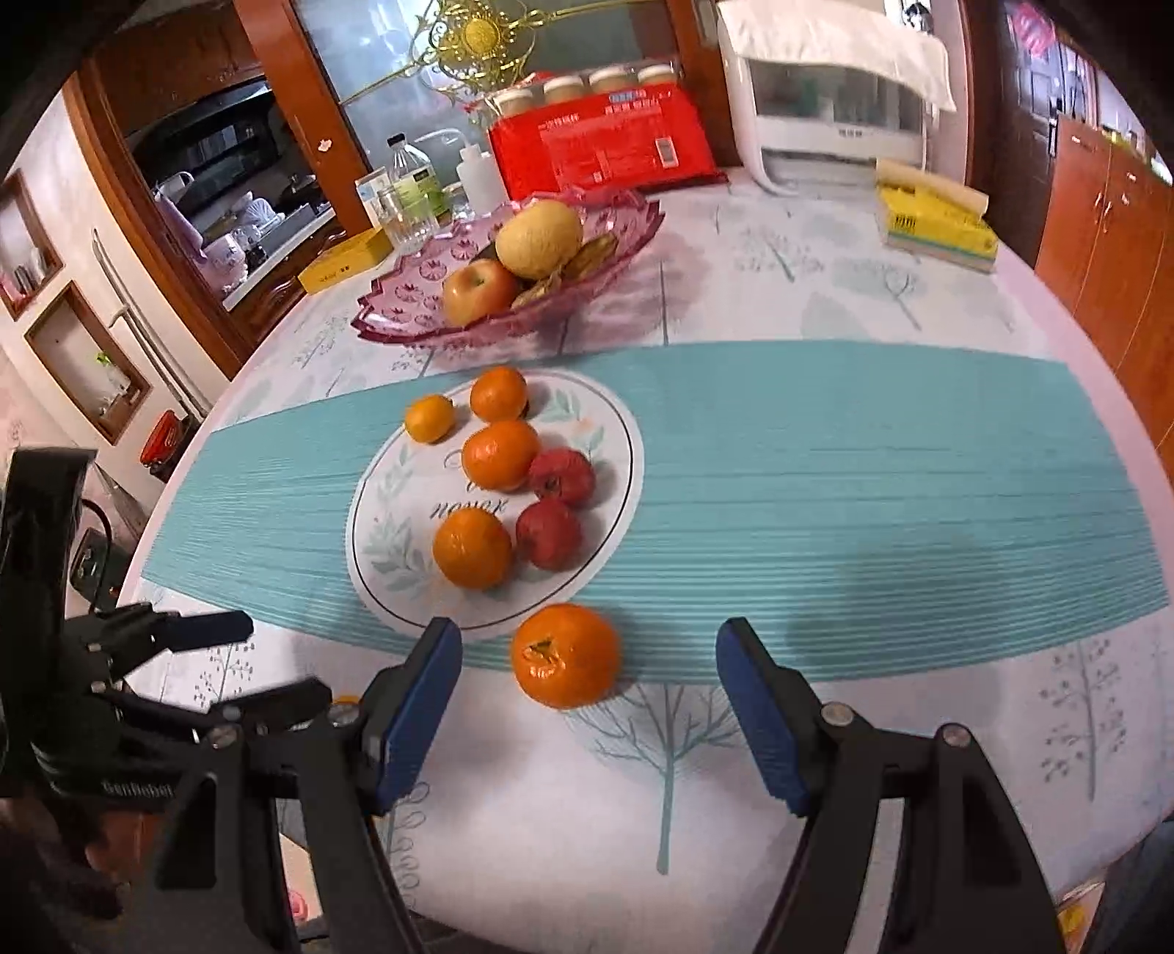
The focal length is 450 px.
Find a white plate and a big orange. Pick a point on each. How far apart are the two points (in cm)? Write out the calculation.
White plate: at (413, 485), depth ≈ 28.5 cm
Big orange: at (495, 459), depth ≈ 23.5 cm
Gap across the image ≈ 6.9 cm
Depth gap = 28.5 - 23.5 = 5.0 cm
Total distance = √(gap across the image² + depth gap²) = √(6.9² + 5.0²) = 8.5 cm
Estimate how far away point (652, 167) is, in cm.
46.3
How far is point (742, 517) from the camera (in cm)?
21.7
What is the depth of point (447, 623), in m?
0.11
